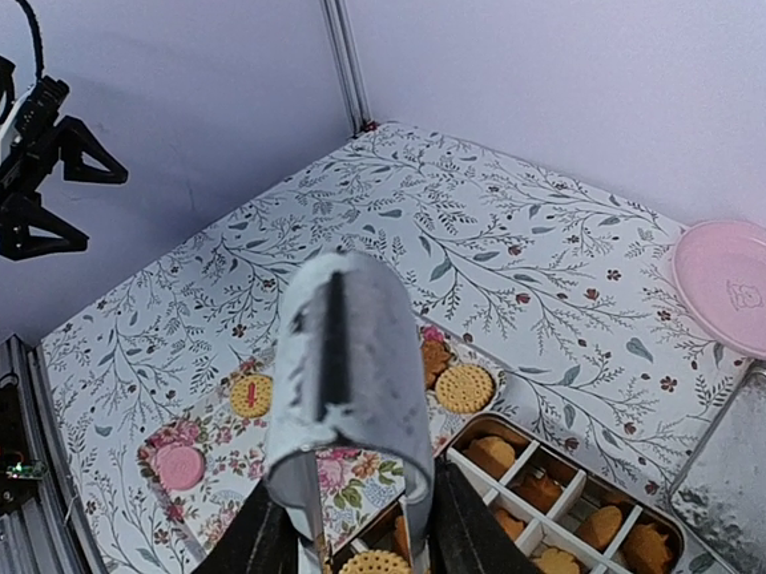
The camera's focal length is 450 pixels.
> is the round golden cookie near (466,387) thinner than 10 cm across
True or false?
true
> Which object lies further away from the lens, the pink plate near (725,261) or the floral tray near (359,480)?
the pink plate
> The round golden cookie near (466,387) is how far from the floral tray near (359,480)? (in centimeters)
about 11.7 cm
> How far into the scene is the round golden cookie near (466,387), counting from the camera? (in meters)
about 0.362 m
